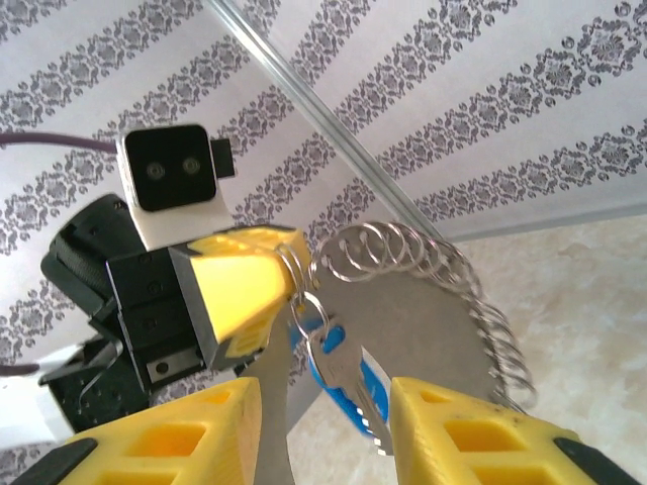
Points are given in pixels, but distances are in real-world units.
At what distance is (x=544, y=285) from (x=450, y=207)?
0.33 meters

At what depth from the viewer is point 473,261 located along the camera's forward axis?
731 millimetres

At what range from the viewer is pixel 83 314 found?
2.280ft

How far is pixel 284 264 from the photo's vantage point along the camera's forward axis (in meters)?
0.14

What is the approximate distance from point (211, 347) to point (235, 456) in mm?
95

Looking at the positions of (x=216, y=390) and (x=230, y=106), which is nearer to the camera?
(x=216, y=390)

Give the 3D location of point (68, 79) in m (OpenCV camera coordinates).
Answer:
(-0.464, -0.304, 0.714)

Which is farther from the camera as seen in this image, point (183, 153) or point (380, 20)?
point (380, 20)

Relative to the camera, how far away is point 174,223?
8.13 inches

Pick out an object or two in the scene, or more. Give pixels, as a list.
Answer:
- keyring (342,366)

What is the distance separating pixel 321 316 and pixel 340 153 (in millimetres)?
791

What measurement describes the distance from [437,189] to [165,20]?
0.64 metres

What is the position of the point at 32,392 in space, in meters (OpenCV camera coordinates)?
(-0.202, 0.101, 0.274)

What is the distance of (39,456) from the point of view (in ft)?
2.11

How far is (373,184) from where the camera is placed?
0.91 metres

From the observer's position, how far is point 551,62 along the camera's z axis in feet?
1.60

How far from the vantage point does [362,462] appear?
21.32 inches

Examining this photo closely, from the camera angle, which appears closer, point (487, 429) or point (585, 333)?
point (487, 429)
